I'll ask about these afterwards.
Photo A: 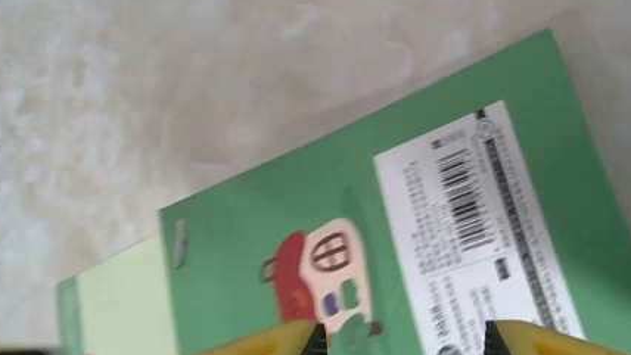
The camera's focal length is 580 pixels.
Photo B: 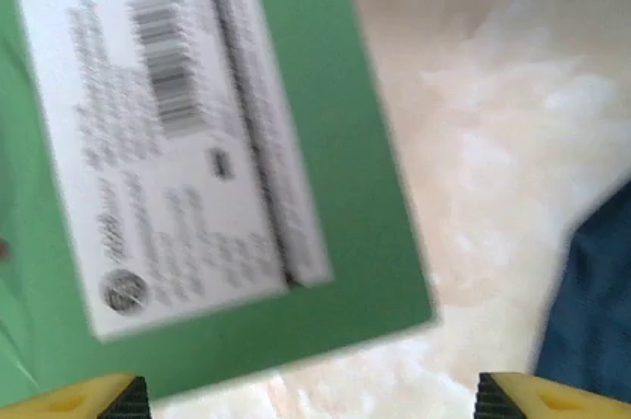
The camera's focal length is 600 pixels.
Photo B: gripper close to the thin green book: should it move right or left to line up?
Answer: left
